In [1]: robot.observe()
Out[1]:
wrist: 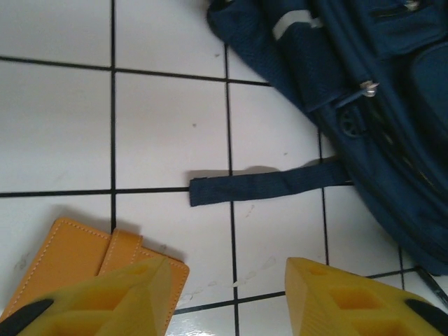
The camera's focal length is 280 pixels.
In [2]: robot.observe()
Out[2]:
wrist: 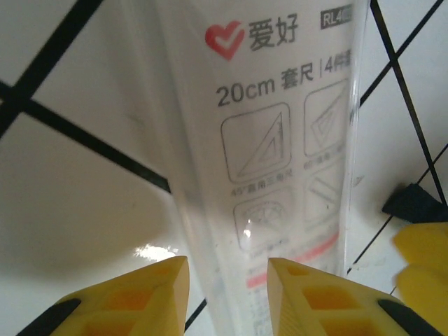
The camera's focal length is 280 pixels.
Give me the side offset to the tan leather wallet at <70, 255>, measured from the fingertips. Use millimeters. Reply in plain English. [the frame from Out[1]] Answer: I'd say 108 mm left.
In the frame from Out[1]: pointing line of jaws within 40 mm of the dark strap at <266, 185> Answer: no
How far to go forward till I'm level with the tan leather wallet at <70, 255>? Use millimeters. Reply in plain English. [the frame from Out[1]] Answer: The tan leather wallet at <70, 255>: 76 mm.
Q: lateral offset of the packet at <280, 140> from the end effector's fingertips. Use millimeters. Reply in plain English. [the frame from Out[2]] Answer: Looks like 21 mm right.
